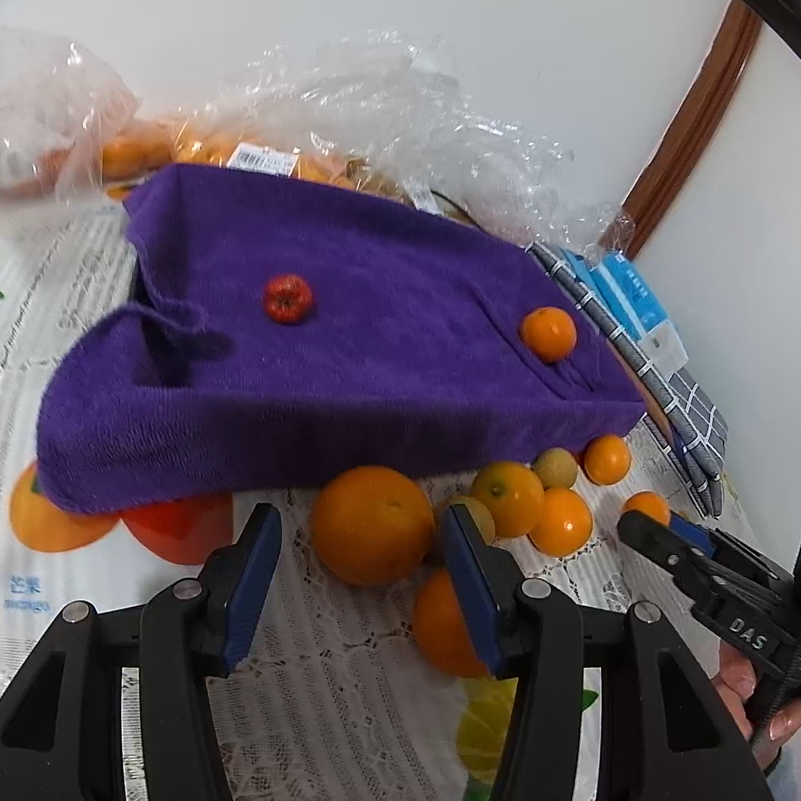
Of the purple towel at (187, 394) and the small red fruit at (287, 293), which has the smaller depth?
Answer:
the purple towel
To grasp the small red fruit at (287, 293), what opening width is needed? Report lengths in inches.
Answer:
0.9 in
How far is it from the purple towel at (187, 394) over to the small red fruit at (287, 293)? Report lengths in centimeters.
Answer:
9.1 cm
